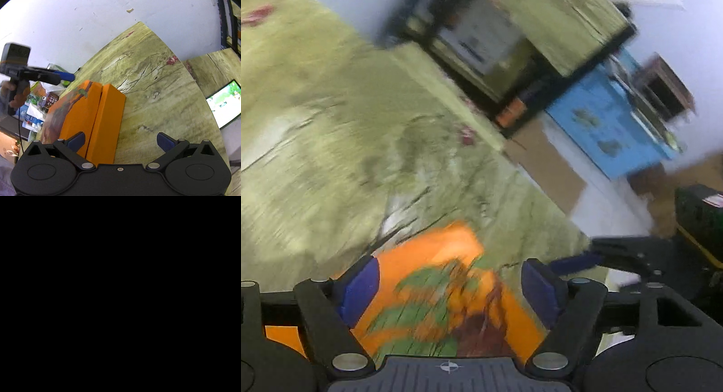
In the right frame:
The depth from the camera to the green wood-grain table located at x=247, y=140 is 9 in.
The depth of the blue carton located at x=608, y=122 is 58 in.
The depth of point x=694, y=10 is 52 in.
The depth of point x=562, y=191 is 58 in.
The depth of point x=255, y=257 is 8 in.
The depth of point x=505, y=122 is 37 in.
